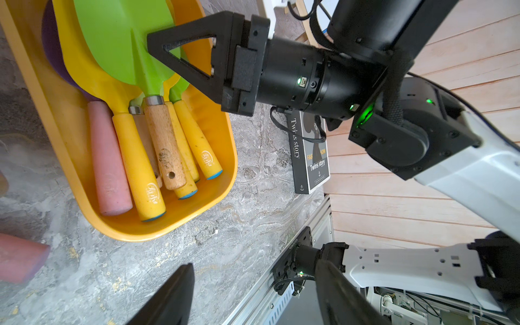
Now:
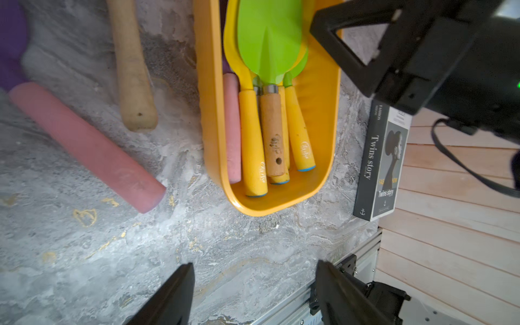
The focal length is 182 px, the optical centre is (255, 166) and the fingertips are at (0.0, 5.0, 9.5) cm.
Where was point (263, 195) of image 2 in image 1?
[160, 215]
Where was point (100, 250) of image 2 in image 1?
out of view
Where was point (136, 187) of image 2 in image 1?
[0, 261]
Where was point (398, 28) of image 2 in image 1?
[219, 51]
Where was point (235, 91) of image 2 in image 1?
[105, 118]
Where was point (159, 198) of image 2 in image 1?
[39, 260]
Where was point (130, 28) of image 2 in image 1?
out of view
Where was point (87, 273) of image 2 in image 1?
out of view
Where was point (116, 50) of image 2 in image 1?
out of view
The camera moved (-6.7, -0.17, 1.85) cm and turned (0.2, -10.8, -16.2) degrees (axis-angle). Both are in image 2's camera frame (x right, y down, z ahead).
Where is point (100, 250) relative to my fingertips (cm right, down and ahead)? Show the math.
Match in image 1: out of view, so can't triangulate
Estimated depth ≈ 15.2 cm
Right of the camera ≈ -12.9 cm
Down from the camera ≈ 6.6 cm
From the fingertips = (right, down, depth) - fingertips = (-12.9, 6.6, 15.2) - (0.0, 5.0, 9.5) = (-12.9, 1.6, 5.7) cm
Would closing now pinch that exact spot? no
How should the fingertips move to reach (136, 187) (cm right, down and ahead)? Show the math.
Match in image 1: (0, 261)
Lens distortion: small
With the camera's turn undone = (0, 261) rotated by (-0.2, 10.8, 16.2) degrees = (69, 187)
Shift in x = 69 - 136 = -67 px
Pixels from centre = 69 - 255 = -186 px
Depth = (focal length × move right - pixels from centre × move ahead) / shift = (182 × (-6.7) - (-186) × 1.85) / (-67) = (-1219.4 - (-344.1)) / (-67) = -875.3 / (-67) = 13.1 cm
Right of the camera = (x - centre x) × depth / focal length = (136 - 255) × 13.1 / 182 = -8.6 cm
Down from the camera = (y - centre y) × depth / focal length = (187 - 166) × 13.1 / 182 = 1.5 cm
From the fingertips = (right, down, depth) - fingertips = (-8.6, 1.5, 13.1) - (0.0, 5.0, 9.5) = (-8.6, -3.5, 3.6) cm
Would closing now pinch that exact spot? no
